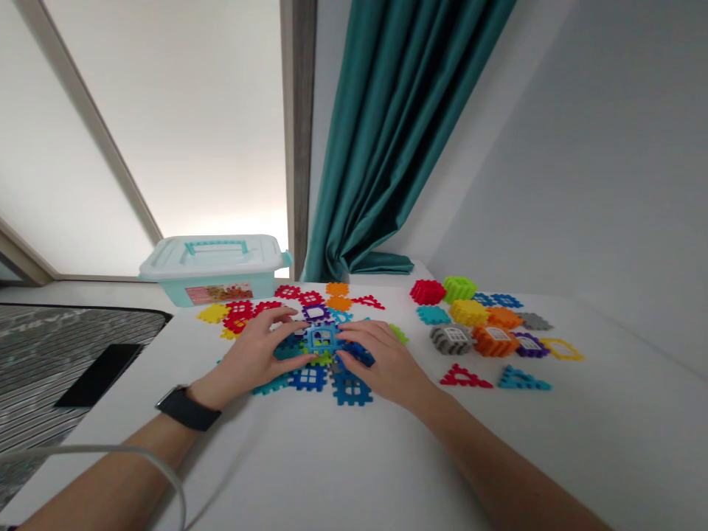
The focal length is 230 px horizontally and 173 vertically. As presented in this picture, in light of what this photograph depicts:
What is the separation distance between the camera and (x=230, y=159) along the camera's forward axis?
1.063 metres

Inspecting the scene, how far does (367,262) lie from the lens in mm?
1154

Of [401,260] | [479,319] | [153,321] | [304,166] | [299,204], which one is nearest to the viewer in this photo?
[479,319]

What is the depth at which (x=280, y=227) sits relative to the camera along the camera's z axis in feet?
4.000

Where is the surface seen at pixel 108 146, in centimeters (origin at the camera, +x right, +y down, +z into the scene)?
(-93.4, -60.9, 74.1)

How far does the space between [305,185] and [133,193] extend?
803 millimetres

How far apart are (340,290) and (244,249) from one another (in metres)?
0.246

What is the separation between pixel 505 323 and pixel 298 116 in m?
0.968

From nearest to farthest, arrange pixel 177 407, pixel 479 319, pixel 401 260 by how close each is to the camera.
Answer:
pixel 177 407
pixel 479 319
pixel 401 260

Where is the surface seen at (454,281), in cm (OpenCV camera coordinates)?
(21.6, 4.5, 55.0)

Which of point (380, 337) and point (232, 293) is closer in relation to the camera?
point (380, 337)

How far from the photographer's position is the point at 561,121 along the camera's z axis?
80.9cm

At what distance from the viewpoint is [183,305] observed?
0.414m

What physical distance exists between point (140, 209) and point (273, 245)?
1.028 m

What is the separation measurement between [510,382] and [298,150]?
100.6 centimetres

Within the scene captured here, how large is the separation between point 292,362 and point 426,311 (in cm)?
31.2

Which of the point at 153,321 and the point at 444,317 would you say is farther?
the point at 153,321

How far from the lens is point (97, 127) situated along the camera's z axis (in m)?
0.697

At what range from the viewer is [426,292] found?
526 mm

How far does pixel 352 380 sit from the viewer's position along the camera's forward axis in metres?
0.347

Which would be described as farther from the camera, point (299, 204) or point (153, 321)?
point (299, 204)

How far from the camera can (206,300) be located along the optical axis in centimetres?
42.0

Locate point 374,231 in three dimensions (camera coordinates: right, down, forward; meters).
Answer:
(0.077, -0.184, 0.962)
